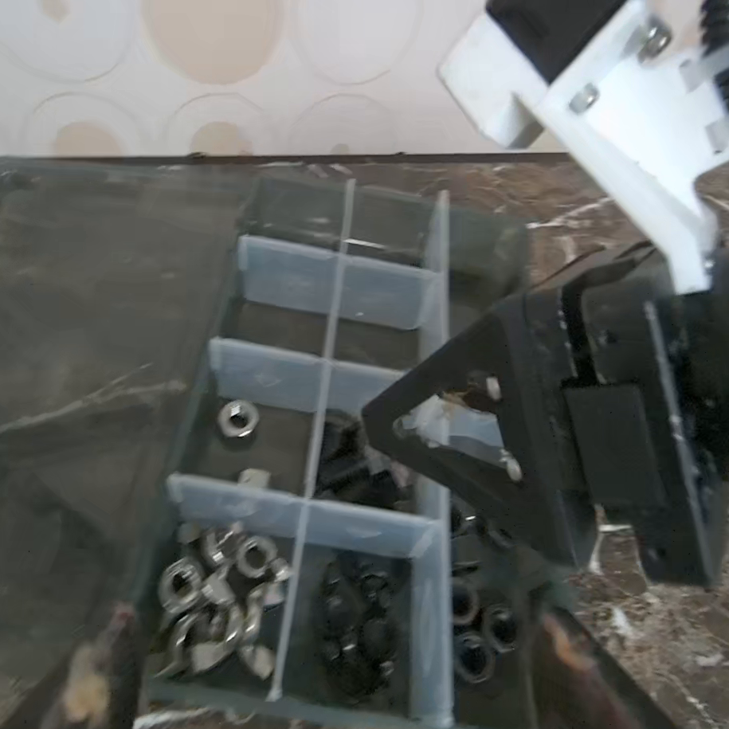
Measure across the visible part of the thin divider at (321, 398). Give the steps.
True span ~ 28.4 cm
Edge pixels: (275, 699), (355, 182)
Span in the image = sqrt((355 - 275)**2 + (699 - 182)**2) = 523 px
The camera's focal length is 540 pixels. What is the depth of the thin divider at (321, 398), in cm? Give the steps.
Depth = focal length * true span / span in the image = 540 * 28.4 / 523 = 29.3 cm
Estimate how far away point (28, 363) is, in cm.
32.8
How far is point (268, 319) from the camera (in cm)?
36.5
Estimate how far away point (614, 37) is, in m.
0.12
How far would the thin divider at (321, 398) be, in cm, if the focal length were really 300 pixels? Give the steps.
Depth = focal length * true span / span in the image = 300 * 28.4 / 523 = 16.3 cm
